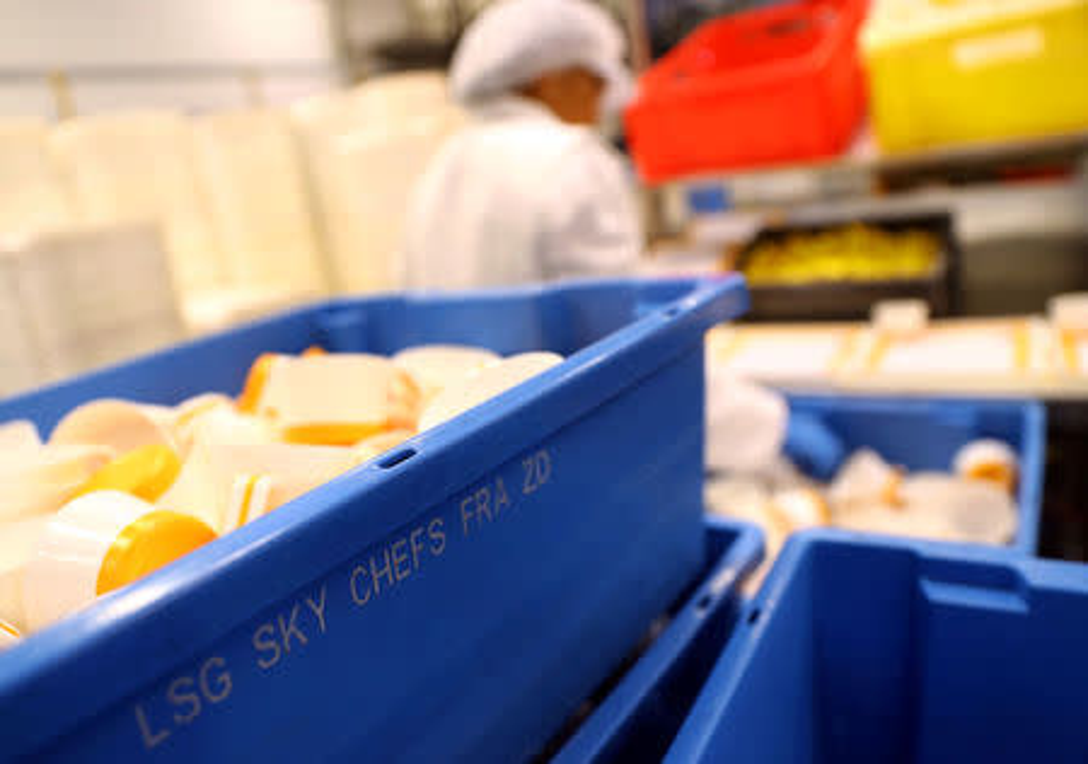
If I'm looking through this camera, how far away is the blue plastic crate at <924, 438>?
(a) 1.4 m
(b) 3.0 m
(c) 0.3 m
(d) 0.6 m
a
